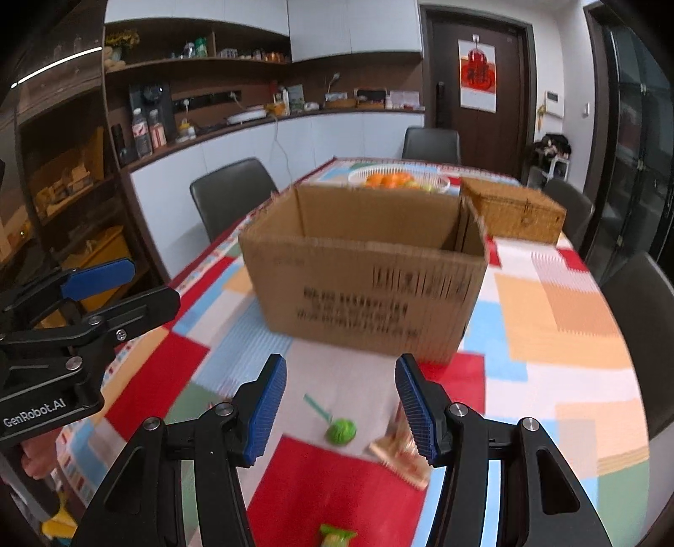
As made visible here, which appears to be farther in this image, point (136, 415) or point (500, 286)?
point (500, 286)

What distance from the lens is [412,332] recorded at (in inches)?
9.96

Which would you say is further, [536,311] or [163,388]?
[536,311]

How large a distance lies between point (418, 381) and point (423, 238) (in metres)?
0.277

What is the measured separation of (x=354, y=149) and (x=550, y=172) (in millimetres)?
1603

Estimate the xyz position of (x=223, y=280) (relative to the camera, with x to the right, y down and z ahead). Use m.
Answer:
(-0.213, -0.016, 0.438)

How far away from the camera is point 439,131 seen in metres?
1.403

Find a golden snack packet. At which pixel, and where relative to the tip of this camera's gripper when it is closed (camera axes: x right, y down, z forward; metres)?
(399, 454), offset (0.049, 0.106, 0.059)

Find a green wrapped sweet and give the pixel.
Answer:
(334,537)

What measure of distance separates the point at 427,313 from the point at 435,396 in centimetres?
15.5

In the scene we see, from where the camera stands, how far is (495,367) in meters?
0.267

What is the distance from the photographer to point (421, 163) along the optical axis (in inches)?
40.80

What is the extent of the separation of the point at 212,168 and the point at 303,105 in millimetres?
1299

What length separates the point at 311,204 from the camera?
1.149 ft

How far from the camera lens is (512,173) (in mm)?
1878

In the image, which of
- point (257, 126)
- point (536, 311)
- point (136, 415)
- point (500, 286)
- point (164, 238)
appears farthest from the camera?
point (257, 126)

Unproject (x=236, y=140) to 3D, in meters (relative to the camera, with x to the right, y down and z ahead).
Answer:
(-0.554, -0.796, 1.136)

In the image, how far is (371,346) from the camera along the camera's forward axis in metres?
0.289

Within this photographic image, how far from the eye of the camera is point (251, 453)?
0.061 m

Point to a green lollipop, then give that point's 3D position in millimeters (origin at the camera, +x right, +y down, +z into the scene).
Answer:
(339, 429), at (-2, 129, 214)
